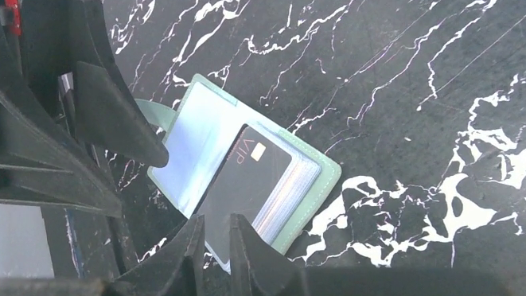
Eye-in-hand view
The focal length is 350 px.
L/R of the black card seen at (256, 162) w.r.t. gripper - Right.
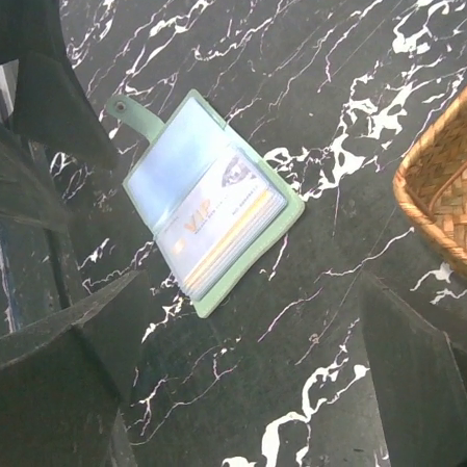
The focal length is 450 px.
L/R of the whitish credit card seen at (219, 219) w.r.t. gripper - Left.
